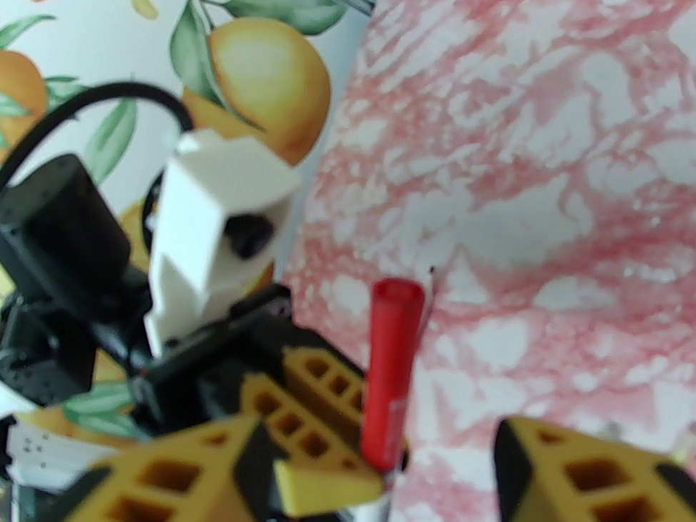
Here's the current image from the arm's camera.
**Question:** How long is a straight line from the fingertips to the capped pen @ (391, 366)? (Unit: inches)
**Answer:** 1.6

